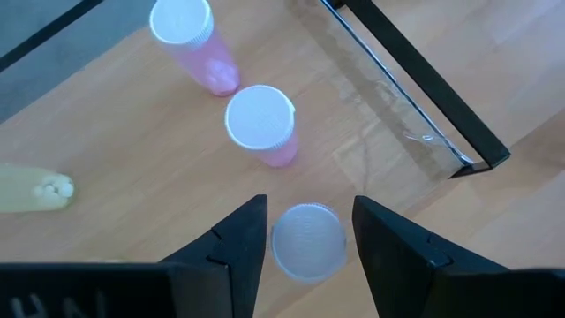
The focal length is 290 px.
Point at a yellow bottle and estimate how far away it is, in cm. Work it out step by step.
Location: (33, 191)
Edges: (37, 168), (37, 210)
Span in pixels = 210 − 168 = 42 px
Actual span ≈ 2.4 cm
Depth = focal length × actual span / span in pixels = 290 × 2.4 / 42 = 16.6 cm
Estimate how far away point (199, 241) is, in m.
0.071
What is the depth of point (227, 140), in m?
0.175
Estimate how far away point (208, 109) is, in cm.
17.9
